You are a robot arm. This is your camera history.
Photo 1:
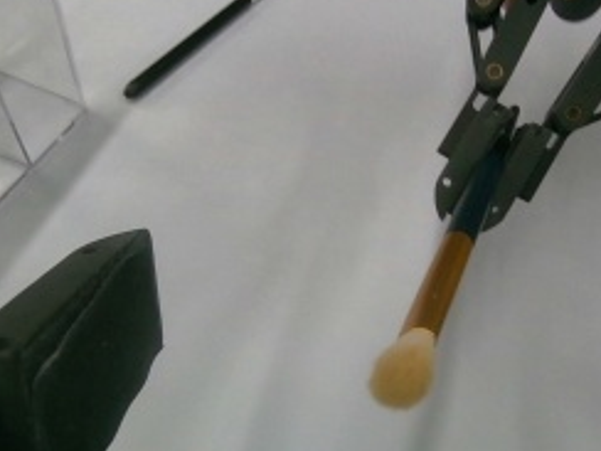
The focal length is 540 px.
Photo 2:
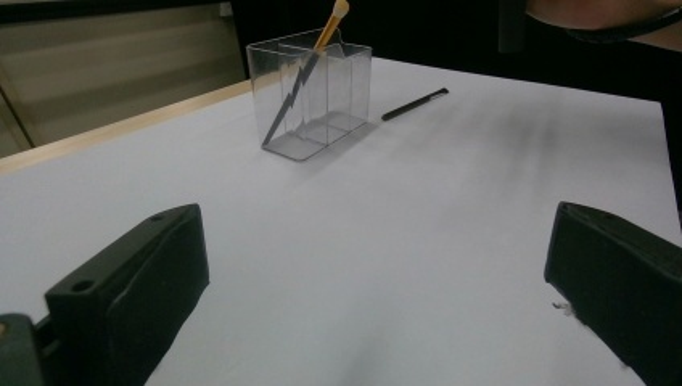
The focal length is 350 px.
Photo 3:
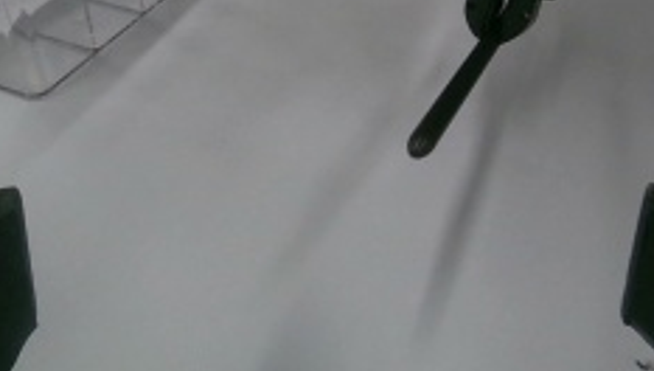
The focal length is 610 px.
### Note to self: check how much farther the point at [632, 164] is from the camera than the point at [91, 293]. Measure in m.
~0.063 m

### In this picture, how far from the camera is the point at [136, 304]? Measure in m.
~0.195 m

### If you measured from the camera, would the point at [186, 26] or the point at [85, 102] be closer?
the point at [85, 102]

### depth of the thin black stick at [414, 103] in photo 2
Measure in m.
~0.460 m

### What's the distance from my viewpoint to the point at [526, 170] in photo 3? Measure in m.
~0.253 m

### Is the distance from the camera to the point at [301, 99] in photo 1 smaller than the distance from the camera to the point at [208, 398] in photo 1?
no

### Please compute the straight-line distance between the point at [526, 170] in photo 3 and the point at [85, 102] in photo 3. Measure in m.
~0.192 m

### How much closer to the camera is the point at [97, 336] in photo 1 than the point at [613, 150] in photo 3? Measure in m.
0.191 m

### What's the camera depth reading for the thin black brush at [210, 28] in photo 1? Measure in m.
~0.292 m

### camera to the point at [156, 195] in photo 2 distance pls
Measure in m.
~0.296 m

